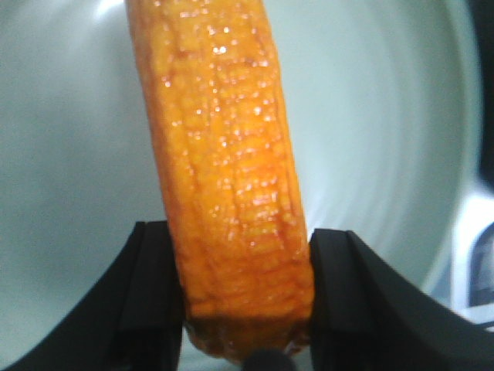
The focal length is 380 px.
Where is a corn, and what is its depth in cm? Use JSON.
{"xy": [206, 58], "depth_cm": 8.4}
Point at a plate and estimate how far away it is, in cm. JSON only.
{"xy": [381, 84], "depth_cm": 14.8}
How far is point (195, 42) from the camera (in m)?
0.083
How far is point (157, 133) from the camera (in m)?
0.086
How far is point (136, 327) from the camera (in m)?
0.075
